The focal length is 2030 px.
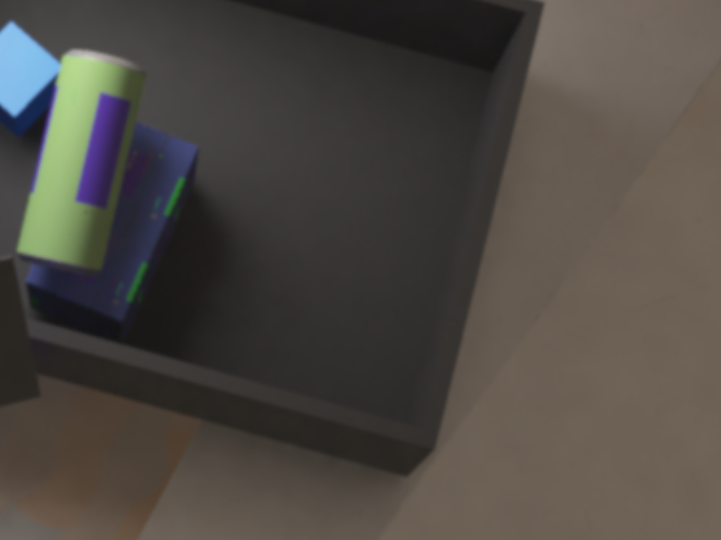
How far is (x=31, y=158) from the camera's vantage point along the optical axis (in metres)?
1.37

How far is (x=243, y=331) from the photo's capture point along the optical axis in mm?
1357

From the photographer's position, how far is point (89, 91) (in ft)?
4.03

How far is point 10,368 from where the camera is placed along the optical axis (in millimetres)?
1118

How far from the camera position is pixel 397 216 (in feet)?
4.56

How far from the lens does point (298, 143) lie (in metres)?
1.39

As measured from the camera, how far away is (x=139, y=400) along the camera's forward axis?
1334 millimetres

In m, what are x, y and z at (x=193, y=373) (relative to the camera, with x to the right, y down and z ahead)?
(-0.101, 0.063, 1.228)

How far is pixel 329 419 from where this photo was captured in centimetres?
123.1

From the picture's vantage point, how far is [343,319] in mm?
1367
